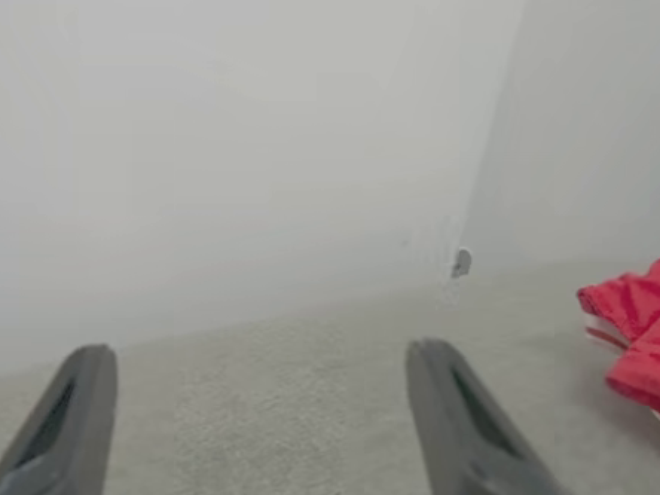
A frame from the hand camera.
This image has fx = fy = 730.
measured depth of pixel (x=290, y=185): 60.2cm
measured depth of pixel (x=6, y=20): 41.2cm
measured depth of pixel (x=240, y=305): 62.2cm
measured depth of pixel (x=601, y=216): 95.1cm
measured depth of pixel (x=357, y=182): 64.9cm
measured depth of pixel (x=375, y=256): 70.8cm
